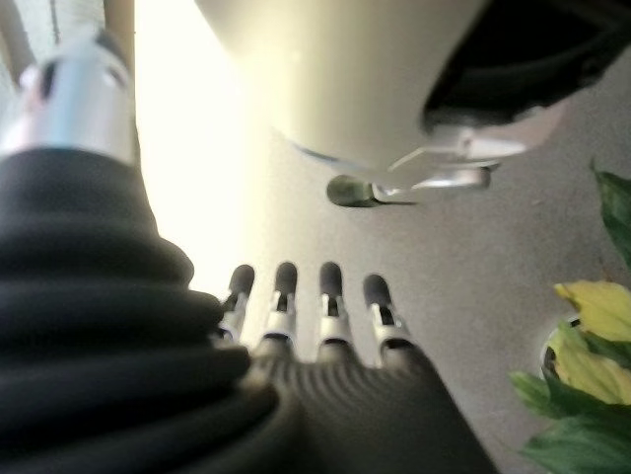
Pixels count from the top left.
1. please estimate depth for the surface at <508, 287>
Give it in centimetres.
57.7 centimetres
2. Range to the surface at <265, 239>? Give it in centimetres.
67.4 centimetres
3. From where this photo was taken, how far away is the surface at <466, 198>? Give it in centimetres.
57.6 centimetres
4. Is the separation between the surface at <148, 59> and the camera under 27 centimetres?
no
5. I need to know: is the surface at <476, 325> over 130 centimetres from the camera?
no
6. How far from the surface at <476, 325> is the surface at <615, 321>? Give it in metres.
0.274 metres
